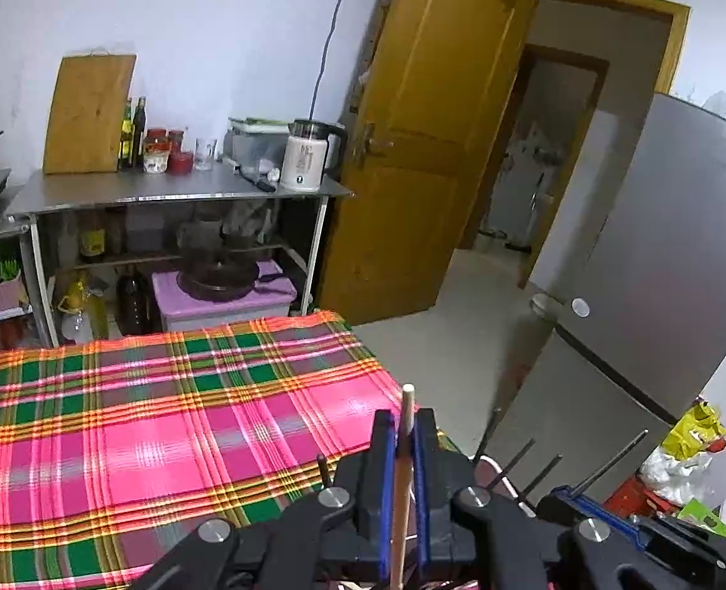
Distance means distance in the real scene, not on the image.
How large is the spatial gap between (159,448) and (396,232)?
4.992ft

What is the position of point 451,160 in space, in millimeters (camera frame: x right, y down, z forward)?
(407, -643, 1728)

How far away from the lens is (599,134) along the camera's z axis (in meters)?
2.220

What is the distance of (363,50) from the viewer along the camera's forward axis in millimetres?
1532

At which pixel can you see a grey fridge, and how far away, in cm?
(677,277), 73.6 cm

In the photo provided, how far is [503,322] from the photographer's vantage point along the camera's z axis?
2351 mm

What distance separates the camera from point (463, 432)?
1.442 metres

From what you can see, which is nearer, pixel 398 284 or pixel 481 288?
pixel 398 284

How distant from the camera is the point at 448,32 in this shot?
4.278 feet

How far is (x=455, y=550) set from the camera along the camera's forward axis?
6.4cm

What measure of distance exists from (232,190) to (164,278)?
477 millimetres

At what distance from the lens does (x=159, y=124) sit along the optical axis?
1237 mm

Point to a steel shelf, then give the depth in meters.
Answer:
[181,194], 1.054 meters

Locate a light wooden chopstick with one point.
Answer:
[400, 485]

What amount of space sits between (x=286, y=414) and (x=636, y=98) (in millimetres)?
2878

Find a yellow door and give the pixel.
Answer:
(426,152)

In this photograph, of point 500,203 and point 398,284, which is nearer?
point 398,284

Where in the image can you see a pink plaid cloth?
(124, 455)

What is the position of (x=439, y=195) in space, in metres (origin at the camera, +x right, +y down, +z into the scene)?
(0.362, -0.485, 1.802)

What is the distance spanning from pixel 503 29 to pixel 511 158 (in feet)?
6.587

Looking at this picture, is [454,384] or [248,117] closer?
[248,117]

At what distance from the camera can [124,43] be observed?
98.3 centimetres
